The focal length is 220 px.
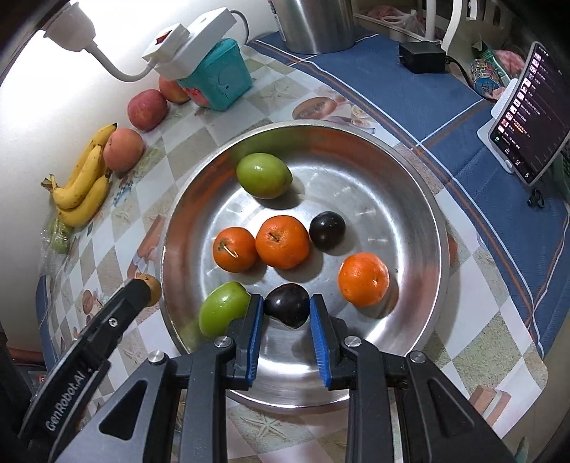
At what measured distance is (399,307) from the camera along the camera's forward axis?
0.143 meters

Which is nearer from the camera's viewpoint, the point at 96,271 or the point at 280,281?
the point at 280,281

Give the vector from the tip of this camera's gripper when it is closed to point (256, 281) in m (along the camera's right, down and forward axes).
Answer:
(-0.024, -0.006, 0.053)

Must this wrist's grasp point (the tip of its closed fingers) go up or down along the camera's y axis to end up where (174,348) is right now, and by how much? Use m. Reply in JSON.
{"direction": "down", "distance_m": 0.070}

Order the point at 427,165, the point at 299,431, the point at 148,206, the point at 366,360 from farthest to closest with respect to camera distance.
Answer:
the point at 148,206 → the point at 427,165 → the point at 299,431 → the point at 366,360

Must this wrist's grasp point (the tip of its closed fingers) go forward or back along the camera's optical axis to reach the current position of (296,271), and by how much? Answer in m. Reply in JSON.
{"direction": "forward", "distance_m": 0.046}

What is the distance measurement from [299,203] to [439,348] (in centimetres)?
17.4

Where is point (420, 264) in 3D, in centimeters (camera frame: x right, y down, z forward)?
(10.0, 1.4, 13.6)

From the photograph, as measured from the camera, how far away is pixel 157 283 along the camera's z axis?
138mm

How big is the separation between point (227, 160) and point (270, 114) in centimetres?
8.8

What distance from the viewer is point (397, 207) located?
156 mm

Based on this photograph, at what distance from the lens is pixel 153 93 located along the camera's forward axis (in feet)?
0.813

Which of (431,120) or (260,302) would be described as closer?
(260,302)

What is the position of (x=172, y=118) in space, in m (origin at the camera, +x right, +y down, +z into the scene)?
(-0.184, -0.209, 0.282)

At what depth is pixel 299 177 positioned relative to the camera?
0.192m

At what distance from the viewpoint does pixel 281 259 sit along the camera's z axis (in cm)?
15.1

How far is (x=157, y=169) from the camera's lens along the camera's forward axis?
0.250 m

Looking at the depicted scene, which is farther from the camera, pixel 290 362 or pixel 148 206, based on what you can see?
pixel 148 206

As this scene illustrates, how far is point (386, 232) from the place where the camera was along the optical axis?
0.161 metres

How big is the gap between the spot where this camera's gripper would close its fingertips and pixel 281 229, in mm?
51

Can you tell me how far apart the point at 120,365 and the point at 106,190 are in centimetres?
28.1

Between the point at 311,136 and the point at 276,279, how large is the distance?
12.6 cm

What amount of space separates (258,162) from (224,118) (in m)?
0.136

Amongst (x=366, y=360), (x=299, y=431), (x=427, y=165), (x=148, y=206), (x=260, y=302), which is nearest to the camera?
(x=366, y=360)

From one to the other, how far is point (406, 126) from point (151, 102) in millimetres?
366

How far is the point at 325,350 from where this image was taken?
0.245ft

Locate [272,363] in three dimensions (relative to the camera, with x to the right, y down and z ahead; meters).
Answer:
(-0.009, 0.097, 0.160)
